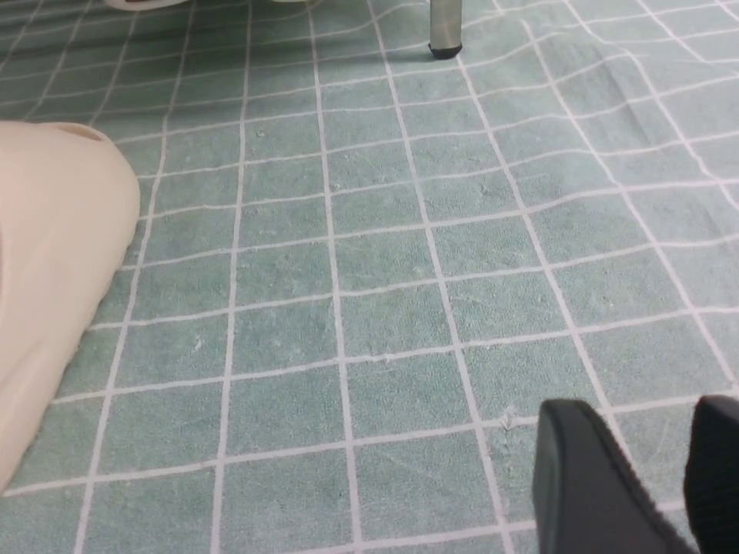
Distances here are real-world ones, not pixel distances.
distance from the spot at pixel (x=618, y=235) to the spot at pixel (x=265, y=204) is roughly 19.0 centimeters
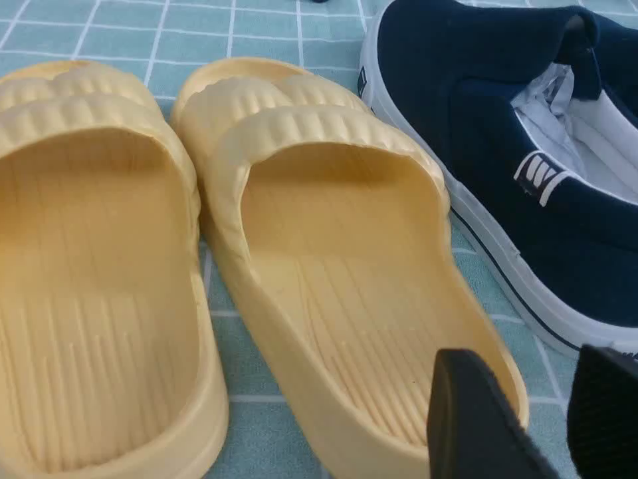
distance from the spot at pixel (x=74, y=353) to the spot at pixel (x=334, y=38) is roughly 29.2 centimeters
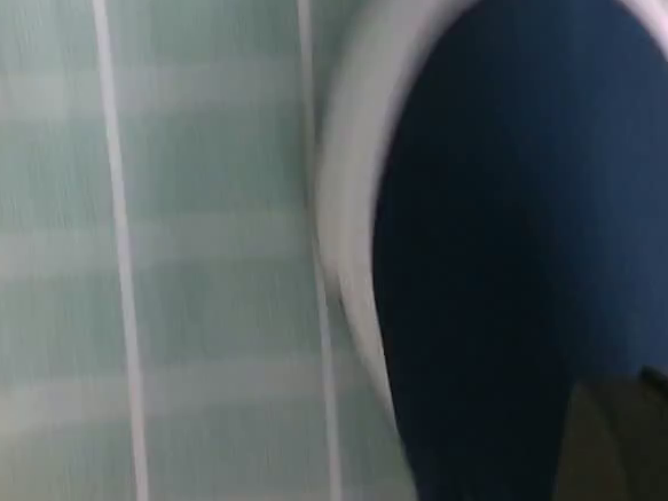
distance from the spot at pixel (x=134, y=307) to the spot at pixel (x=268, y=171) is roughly 4.6 centimeters
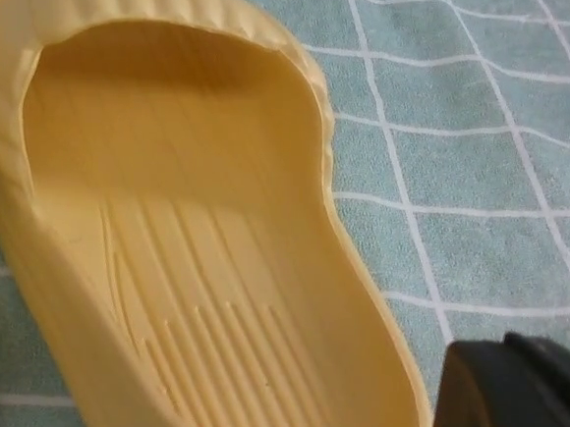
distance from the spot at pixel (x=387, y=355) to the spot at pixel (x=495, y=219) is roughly 9.8 centimeters
